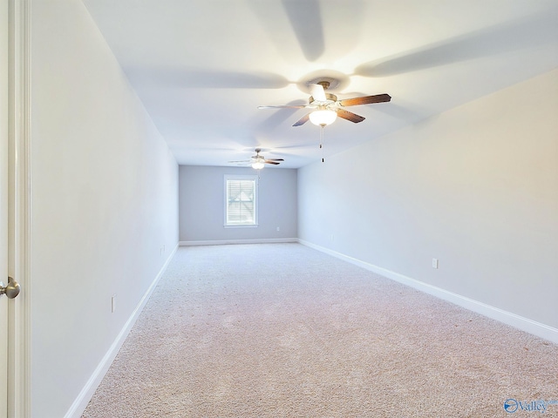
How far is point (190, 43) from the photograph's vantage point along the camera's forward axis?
1991 millimetres

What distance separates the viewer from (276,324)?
2.73 meters

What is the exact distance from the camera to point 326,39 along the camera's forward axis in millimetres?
1971

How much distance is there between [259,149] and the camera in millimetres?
5625

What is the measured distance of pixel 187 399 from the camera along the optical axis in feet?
5.46

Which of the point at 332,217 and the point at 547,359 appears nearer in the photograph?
the point at 547,359

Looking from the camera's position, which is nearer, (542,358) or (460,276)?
(542,358)

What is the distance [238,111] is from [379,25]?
198 centimetres

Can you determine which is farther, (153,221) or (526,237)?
(153,221)

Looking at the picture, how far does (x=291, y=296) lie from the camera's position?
3557 millimetres

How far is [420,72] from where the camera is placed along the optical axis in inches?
97.0

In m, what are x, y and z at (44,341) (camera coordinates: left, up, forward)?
(1.02, -0.58, 1.24)

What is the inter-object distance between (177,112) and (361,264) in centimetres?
389

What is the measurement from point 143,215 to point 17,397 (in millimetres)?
2251

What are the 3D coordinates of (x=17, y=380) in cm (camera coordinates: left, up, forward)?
(99, -65, 108)

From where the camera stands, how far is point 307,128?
4207 millimetres

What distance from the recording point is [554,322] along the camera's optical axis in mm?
2432

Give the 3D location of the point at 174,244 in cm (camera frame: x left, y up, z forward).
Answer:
(240, -81, 656)

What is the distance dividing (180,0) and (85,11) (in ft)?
1.86

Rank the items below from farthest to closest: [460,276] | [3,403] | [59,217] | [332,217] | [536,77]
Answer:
[332,217]
[460,276]
[536,77]
[59,217]
[3,403]

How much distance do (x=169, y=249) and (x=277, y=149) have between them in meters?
2.92

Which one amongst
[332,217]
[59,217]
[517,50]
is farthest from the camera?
[332,217]

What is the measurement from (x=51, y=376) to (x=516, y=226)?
367 cm
